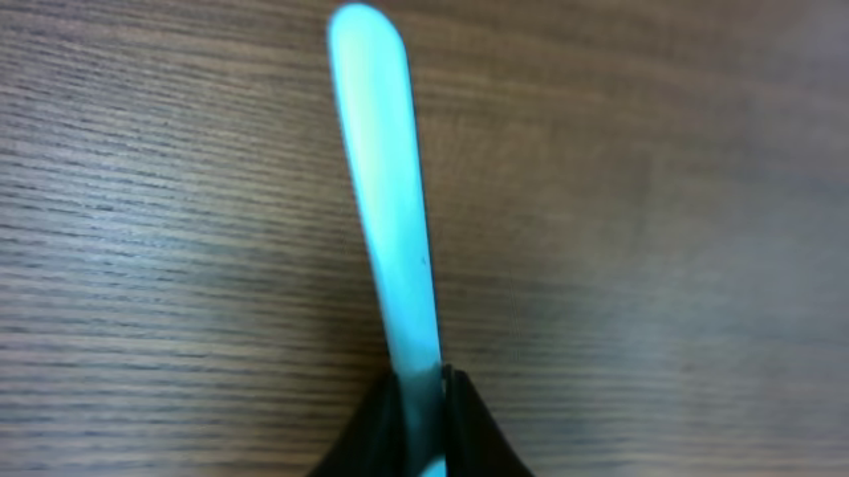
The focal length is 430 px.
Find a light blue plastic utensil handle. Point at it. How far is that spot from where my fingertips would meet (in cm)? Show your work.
Where the fingertips would meet: pixel (420, 392), depth ≈ 9.5 cm
Light blue plastic utensil handle: pixel (364, 39), depth ≈ 10.4 cm
Forward = object depth - fingertip depth = 10.4 - 9.5 = 0.9 cm
Right of the fingertips ≈ -1.4 cm
Down from the fingertips ≈ -8.3 cm
Total distance = √(forward² + right² + down²) = √(0.9² + (-1.4)² + (-8.3)²) = 8.5 cm
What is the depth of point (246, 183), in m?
0.10
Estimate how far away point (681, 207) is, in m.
0.14
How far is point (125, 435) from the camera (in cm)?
8.8
